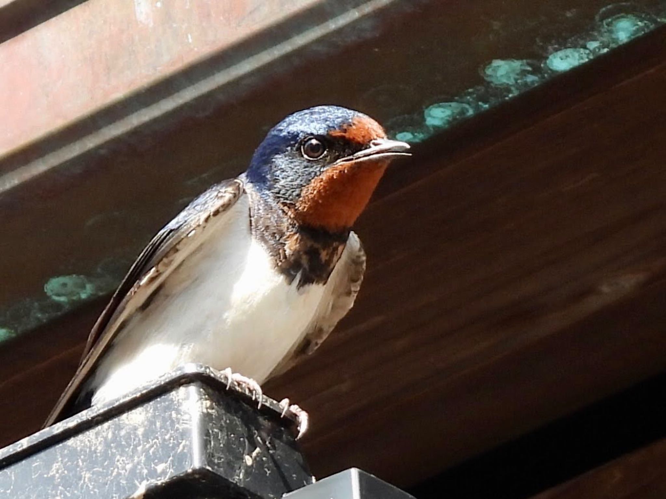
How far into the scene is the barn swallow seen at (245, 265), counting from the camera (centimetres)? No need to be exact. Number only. 53
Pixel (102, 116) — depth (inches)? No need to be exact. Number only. 19
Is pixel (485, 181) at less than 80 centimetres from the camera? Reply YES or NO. YES
